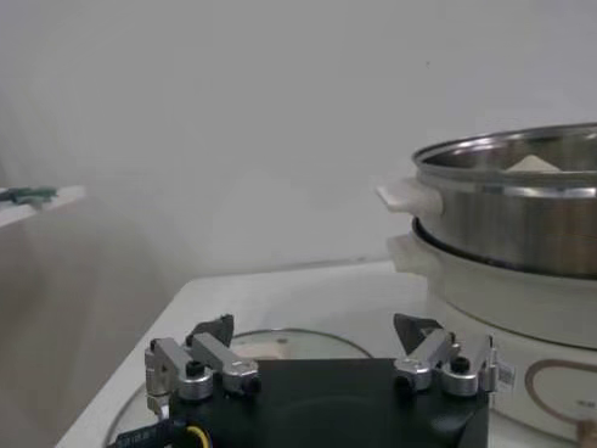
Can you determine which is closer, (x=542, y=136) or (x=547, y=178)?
(x=547, y=178)

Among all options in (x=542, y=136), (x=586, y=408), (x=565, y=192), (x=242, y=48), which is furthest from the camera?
(x=242, y=48)

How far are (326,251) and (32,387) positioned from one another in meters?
0.733

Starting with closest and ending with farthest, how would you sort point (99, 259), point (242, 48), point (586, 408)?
point (586, 408)
point (242, 48)
point (99, 259)

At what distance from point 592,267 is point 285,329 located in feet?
1.187

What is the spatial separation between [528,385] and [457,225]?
0.135 metres

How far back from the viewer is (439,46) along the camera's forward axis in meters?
0.626

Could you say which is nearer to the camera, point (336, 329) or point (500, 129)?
point (336, 329)

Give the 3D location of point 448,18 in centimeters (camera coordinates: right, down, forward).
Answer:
(22.9, -31.4, 61.4)

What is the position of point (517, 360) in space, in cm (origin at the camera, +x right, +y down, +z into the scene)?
(17.1, 10.7, 31.1)

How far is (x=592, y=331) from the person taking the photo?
10.86 inches

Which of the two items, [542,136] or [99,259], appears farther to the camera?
[99,259]

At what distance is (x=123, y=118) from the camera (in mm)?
693

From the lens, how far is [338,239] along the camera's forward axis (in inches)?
28.71

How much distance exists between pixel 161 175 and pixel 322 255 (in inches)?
12.88

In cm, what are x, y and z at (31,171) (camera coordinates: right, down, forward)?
(-49.9, -9.8, 73.3)

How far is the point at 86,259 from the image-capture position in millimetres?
776

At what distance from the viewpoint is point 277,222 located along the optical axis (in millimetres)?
728

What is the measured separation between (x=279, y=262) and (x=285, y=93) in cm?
30.1

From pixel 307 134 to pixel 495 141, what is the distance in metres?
0.305

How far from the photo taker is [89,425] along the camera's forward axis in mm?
410

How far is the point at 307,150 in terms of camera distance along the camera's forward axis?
0.688m

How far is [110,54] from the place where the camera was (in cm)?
66.4
